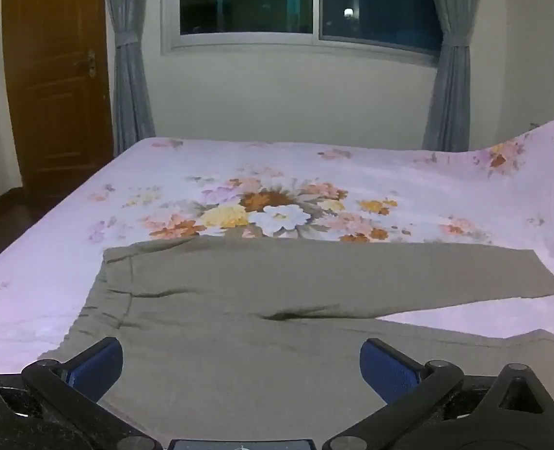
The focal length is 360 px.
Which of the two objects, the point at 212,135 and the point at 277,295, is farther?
the point at 212,135

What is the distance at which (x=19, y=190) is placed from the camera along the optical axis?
7.327 feet

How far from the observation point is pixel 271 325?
48.2 centimetres

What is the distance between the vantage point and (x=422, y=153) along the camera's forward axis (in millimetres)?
1357

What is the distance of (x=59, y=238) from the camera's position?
695mm

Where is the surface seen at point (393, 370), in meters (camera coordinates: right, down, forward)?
(0.039, 0.047, 0.108)

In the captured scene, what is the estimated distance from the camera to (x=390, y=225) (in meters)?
0.790

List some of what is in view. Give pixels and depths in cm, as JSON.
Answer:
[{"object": "pants", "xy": [291, 287], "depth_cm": 56.5}, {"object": "floral bedsheet", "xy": [291, 171], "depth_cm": 110.9}]

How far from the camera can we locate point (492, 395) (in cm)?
7.1

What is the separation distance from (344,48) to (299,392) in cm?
196.2

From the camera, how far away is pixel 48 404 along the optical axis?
0.210ft

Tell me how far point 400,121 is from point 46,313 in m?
2.044

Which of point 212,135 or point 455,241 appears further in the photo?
point 212,135

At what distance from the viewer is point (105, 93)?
6.391ft

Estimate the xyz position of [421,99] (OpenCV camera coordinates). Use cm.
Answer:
(87.4, -75.7, 196.0)

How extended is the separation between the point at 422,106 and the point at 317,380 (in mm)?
1994

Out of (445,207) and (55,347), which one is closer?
(55,347)

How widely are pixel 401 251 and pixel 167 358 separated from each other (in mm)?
483
